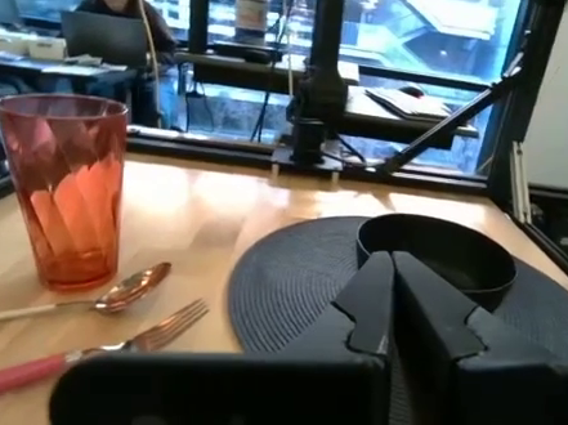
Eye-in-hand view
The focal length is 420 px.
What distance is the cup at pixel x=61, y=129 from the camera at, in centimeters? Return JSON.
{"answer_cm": 31}
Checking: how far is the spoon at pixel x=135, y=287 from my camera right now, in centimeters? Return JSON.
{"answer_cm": 36}
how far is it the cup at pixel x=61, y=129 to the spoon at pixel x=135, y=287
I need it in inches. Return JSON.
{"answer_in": 6}
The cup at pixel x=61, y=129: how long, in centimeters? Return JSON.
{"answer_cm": 17}
